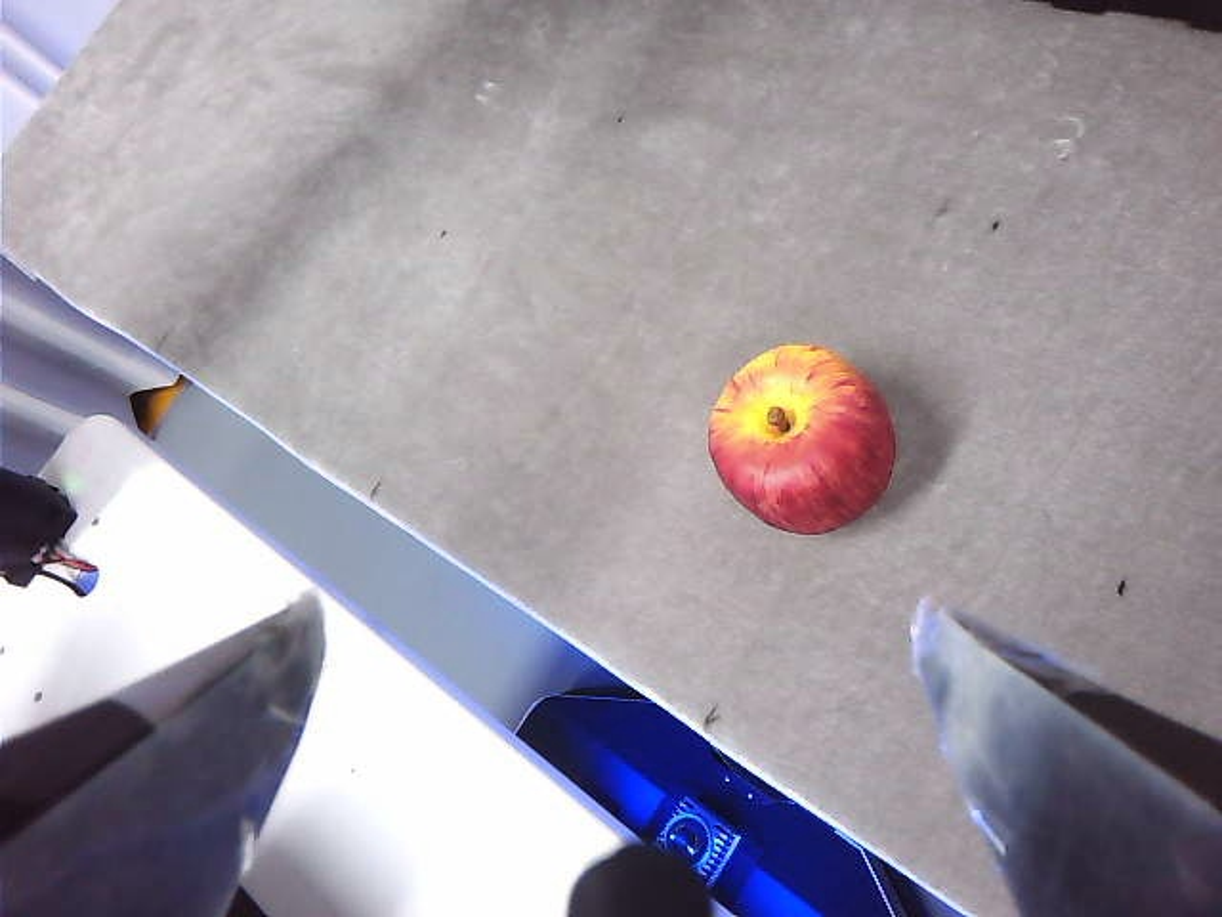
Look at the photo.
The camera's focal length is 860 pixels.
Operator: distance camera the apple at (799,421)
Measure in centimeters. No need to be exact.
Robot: 32 cm.
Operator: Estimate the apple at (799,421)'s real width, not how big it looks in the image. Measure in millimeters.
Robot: 72 mm.
